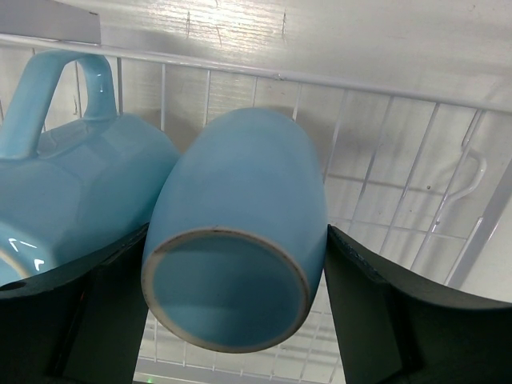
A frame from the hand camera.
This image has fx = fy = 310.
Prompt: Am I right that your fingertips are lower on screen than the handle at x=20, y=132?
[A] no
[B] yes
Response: [B]

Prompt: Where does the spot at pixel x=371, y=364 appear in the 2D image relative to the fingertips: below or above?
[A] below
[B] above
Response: [A]

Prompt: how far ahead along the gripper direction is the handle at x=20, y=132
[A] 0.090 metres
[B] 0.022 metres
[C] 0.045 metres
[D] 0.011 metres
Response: [D]

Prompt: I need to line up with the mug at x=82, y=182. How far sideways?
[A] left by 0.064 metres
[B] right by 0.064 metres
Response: [A]

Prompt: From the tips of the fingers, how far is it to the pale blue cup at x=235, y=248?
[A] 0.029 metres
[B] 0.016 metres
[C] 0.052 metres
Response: [C]

